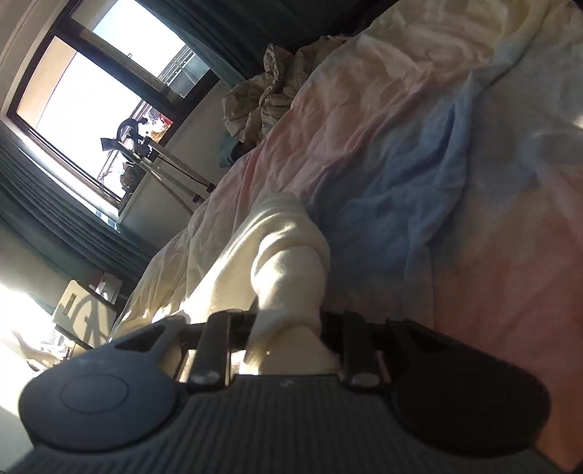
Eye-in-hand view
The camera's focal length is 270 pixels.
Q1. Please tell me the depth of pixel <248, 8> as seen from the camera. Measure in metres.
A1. roughly 1.138 m

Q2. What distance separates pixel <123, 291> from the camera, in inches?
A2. roughly 67.2 in

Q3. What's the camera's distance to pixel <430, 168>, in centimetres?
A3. roughly 20.5 cm

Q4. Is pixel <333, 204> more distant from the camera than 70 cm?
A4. no

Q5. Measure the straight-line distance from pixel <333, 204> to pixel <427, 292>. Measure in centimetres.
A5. roughly 15.5 cm

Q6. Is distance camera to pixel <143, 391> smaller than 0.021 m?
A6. no

